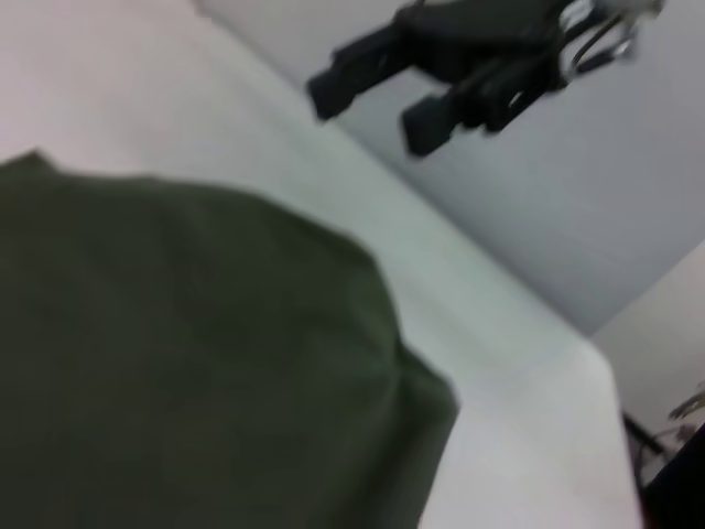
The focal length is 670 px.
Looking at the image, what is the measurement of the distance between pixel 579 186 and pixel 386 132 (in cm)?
20.7

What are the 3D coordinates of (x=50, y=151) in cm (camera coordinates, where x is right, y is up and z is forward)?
(-15.2, 6.0, 34.9)

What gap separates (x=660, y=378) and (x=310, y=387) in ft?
6.685

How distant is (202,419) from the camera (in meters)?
0.226

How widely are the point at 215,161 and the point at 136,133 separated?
0.199 ft

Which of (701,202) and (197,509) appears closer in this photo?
(197,509)

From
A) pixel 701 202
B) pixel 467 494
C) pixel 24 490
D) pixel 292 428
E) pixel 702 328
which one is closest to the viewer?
pixel 24 490

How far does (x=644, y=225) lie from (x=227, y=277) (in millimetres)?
534

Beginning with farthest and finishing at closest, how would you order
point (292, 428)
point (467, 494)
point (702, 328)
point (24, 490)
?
1. point (702, 328)
2. point (467, 494)
3. point (292, 428)
4. point (24, 490)

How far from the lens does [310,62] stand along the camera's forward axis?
0.717 metres

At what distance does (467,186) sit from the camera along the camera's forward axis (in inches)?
28.13

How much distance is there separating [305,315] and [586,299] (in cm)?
50.9

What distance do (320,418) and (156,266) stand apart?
0.290 feet

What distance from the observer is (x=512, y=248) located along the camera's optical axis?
72.4cm

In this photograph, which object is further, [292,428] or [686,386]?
[686,386]

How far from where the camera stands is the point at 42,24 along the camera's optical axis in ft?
1.486

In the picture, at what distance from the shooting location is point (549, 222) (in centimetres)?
70.5

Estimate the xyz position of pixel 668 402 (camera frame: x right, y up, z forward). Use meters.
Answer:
(0.980, -0.410, 2.057)

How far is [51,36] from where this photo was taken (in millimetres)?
449

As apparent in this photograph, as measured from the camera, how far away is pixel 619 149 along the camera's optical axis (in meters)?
0.666

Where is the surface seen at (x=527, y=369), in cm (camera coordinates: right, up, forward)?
(14.9, -8.3, 55.0)

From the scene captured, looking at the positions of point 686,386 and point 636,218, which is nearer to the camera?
point 636,218

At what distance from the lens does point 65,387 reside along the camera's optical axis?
0.680 feet
